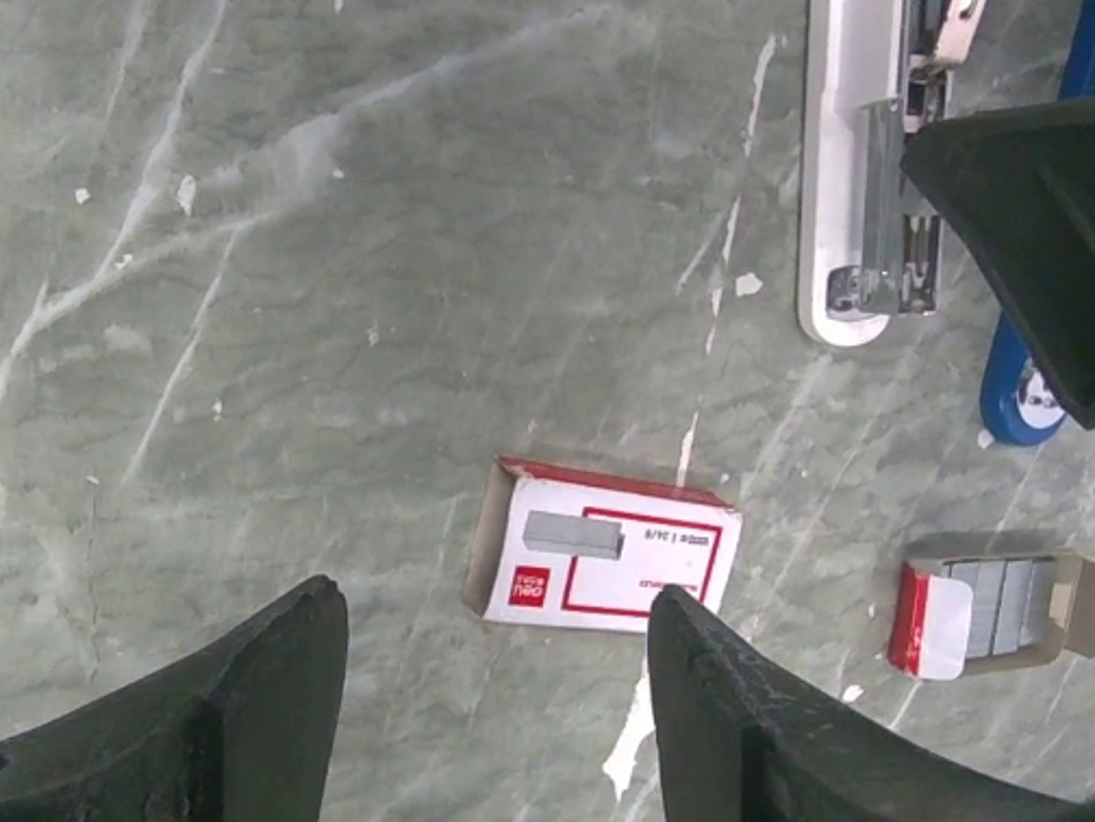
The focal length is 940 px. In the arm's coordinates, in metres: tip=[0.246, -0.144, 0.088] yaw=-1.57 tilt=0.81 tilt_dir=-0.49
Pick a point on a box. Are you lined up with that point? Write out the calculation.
Box: at (589, 540)
Going straight down, the gripper lands at: (353, 496)
Error right in the picture ≈ 0.056 m
Error up in the picture ≈ -0.013 m
Picture right, in the arm's axes = (cos(yaw), sin(yaw)) = (cos(-1.57), sin(-1.57)) = (0.001, -1.000)
Picture up, in the arm's axes = (-sin(yaw), cos(yaw)) = (1.000, 0.001)
Move = error right · picture right + error up · picture up = 0.056 · (0.001, -1.000) + (-0.013) · (1.000, 0.001) = (-0.013, -0.056) m
Target = tip + move = (0.246, -0.144) + (-0.013, -0.056) = (0.233, -0.200) m
Length of the move = √((-0.013)² + (-0.056)²) = 0.057 m
Lined up (within 0.02 m)? 0.057 ≥ 0.02, so no
